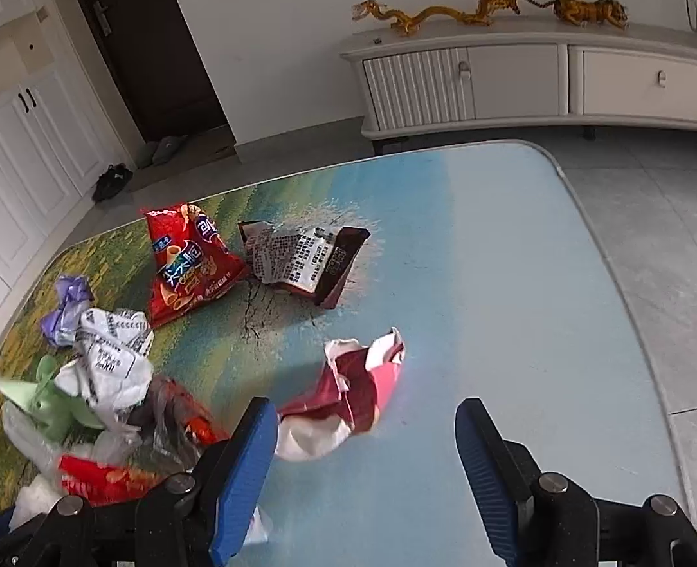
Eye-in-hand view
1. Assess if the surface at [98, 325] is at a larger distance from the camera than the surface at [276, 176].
No.
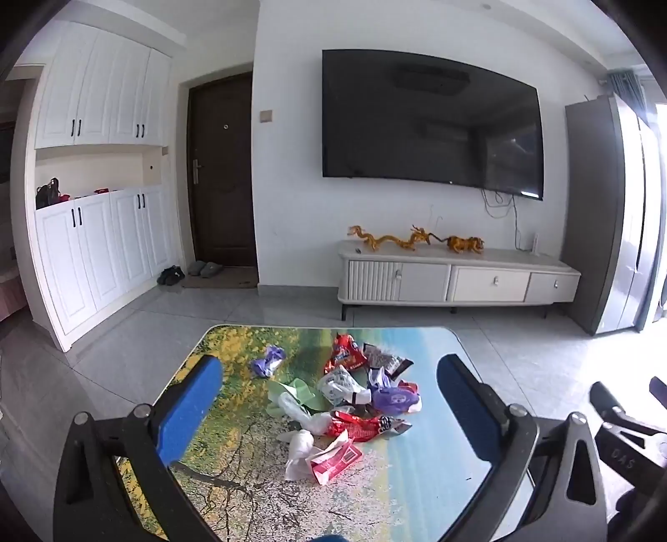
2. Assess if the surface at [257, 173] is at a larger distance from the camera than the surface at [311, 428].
Yes.
